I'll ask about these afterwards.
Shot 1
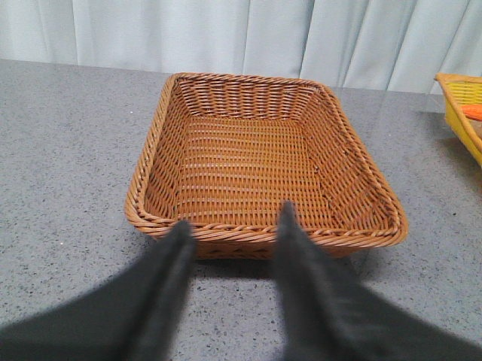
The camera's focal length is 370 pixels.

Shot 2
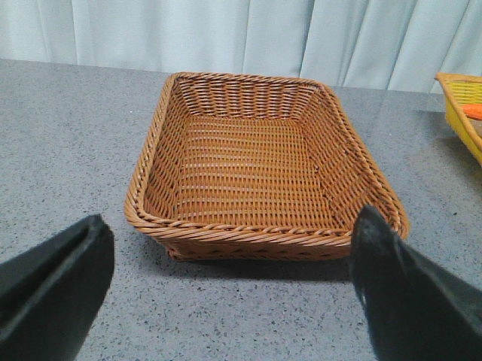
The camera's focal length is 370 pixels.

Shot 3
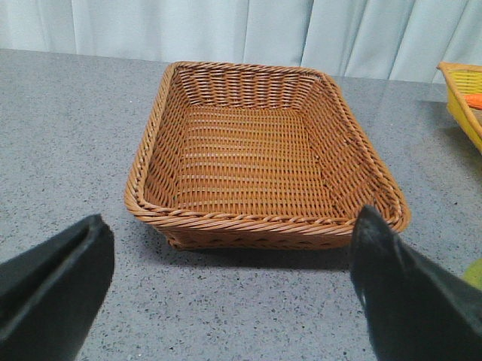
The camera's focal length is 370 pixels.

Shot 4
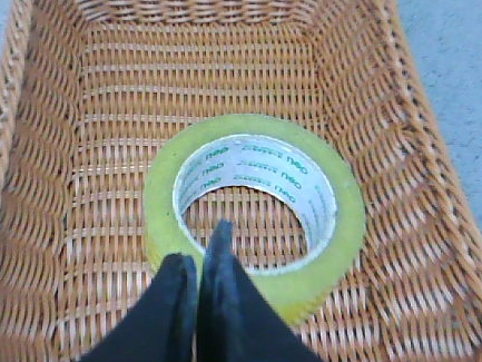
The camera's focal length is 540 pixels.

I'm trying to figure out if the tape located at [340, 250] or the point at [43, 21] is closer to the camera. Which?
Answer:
tape located at [340, 250]
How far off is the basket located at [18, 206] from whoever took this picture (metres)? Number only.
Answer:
0.27
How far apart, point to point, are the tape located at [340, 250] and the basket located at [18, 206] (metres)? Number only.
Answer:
0.16
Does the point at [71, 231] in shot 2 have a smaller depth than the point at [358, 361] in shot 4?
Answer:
yes
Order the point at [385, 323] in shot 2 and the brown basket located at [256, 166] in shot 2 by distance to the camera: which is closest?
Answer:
point at [385, 323] in shot 2
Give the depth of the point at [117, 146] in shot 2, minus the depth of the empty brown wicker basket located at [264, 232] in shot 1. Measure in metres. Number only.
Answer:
0.20
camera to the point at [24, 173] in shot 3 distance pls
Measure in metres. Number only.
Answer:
0.41
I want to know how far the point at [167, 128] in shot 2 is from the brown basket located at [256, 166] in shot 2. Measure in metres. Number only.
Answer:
0.12
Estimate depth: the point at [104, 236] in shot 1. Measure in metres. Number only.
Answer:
0.36
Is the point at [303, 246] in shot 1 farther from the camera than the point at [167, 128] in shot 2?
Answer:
no
